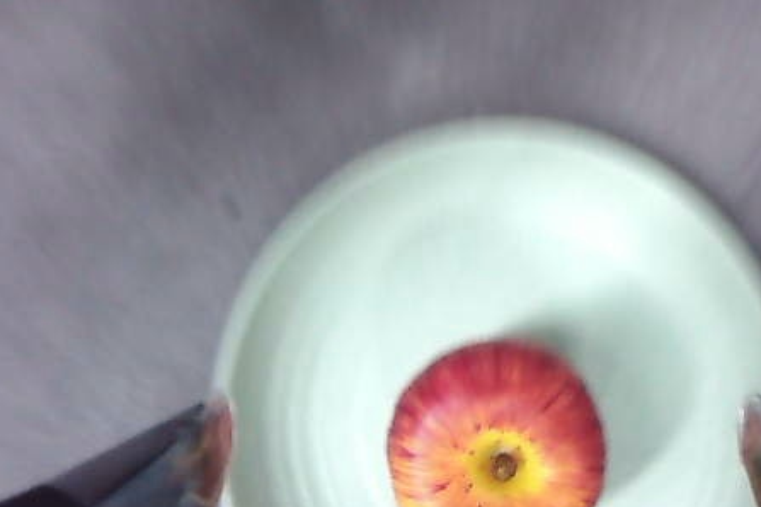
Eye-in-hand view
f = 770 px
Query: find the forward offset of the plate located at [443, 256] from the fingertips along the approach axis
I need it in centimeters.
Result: 15.3
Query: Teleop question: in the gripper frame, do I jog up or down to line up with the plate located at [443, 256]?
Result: down
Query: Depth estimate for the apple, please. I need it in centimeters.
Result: 21.8
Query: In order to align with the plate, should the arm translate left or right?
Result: left
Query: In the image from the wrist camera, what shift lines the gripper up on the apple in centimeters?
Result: right 0.2, down 5.6
